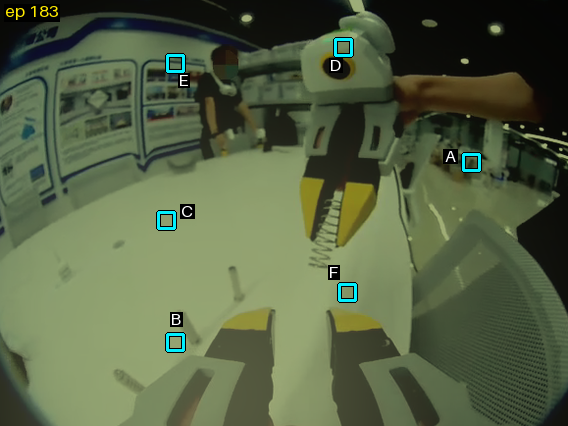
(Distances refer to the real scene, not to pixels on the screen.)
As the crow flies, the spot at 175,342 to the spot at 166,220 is 382 mm.
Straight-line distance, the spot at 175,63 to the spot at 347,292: 2698 mm.
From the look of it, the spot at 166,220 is 503 mm from the camera.
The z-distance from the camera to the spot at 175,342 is 199 mm.
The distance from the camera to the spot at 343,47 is 112 mm.
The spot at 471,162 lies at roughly 3548 mm from the camera.
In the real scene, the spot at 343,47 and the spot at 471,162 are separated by 5908 mm, point to point.
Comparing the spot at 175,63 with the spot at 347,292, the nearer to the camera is the spot at 347,292.
